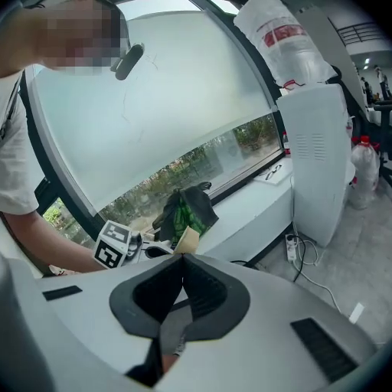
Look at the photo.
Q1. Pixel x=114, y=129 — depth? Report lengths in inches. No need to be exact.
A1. 20 inches

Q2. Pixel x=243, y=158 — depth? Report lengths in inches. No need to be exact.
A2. 37 inches

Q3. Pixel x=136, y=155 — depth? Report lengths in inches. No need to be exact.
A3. 24 inches

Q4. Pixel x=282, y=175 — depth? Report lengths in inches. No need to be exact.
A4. 28 inches

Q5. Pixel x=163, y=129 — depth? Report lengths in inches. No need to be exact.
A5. 24 inches

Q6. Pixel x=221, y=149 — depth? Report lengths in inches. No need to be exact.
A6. 33 inches

